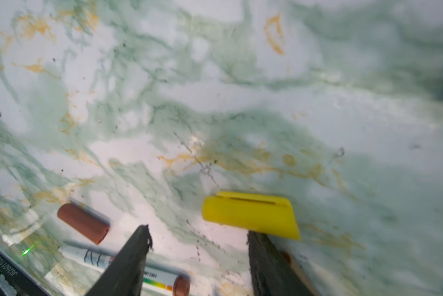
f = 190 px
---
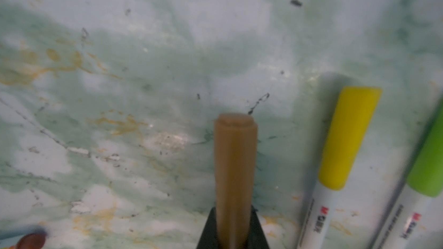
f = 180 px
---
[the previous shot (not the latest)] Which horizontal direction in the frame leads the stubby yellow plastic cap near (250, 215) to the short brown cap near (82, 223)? left
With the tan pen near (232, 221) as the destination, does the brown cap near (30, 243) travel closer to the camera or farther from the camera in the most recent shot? closer
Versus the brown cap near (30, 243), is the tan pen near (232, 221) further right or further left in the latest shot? right
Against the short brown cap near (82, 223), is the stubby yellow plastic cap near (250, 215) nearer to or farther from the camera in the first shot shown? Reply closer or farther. closer
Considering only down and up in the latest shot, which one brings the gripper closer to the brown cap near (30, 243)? down
